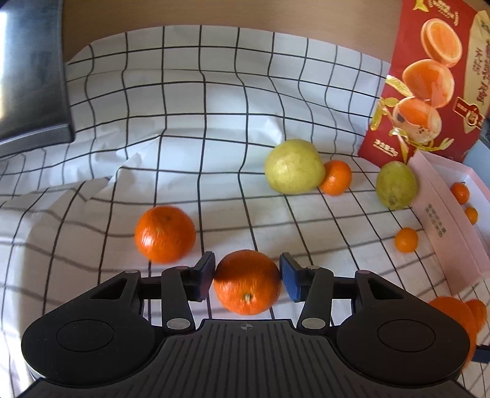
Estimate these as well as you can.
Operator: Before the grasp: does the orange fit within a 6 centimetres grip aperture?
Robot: yep
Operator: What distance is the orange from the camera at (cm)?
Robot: ~12.0 centimetres
